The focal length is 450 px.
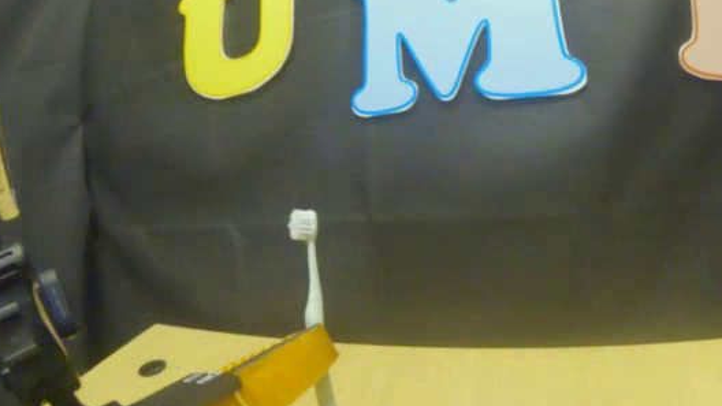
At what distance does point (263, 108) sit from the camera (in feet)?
2.634

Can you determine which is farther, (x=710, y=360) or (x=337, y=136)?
(x=337, y=136)

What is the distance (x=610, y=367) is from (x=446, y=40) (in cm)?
57.7

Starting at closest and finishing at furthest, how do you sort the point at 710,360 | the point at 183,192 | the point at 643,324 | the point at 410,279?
the point at 710,360 < the point at 643,324 < the point at 410,279 < the point at 183,192

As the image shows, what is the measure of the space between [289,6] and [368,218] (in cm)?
50.7

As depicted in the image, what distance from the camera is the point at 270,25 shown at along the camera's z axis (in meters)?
0.805

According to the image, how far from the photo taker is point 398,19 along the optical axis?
677 mm

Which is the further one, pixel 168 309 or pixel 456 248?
pixel 168 309

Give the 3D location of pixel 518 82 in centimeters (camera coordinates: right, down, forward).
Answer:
(20.8, -19.8, 57.0)

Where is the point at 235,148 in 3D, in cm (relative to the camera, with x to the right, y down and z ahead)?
(-24.9, -12.2, 82.9)

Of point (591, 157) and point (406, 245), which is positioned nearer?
point (591, 157)

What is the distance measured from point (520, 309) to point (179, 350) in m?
0.578

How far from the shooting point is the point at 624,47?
49.1 centimetres

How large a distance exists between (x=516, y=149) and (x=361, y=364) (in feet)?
1.311

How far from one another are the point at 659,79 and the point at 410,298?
0.529 metres

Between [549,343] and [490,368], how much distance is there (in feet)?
0.504

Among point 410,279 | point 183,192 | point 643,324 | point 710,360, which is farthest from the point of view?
point 183,192

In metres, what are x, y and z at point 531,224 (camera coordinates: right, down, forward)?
(0.237, 0.033, 0.583)

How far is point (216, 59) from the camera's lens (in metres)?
0.855

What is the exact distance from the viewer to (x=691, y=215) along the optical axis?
0.479 metres

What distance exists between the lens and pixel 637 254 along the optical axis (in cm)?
51.9

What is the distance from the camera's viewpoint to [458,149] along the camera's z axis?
2.051 feet

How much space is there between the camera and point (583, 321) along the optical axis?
56.3cm
